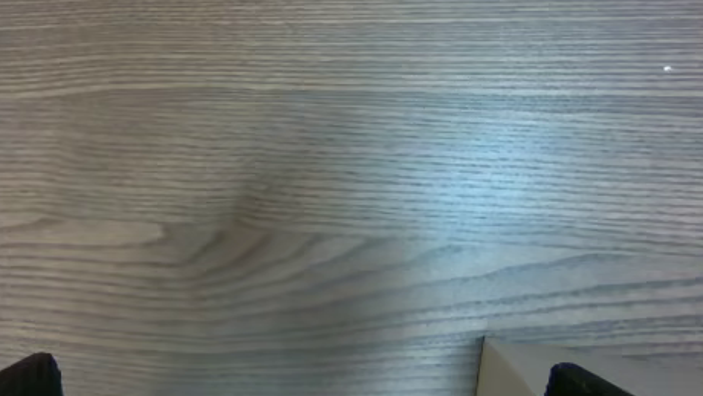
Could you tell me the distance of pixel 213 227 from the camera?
31.1 centimetres

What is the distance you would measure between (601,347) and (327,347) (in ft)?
0.532

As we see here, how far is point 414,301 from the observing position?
307 mm

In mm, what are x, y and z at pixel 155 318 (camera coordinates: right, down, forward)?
(-128, 79, 311)

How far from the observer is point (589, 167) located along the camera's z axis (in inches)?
12.01

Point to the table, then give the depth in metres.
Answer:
(274, 158), 0.310 metres

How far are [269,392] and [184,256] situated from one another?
4.03 inches

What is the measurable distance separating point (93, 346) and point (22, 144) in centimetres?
14.4

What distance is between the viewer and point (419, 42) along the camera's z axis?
1.010 feet

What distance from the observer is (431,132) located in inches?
12.10

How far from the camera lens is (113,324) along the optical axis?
31.1cm

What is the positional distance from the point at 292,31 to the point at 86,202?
175mm

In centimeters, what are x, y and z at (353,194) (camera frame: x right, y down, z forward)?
(0.1, -0.2, 30.8)

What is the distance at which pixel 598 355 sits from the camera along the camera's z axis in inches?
11.99

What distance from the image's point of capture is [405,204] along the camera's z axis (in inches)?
12.11
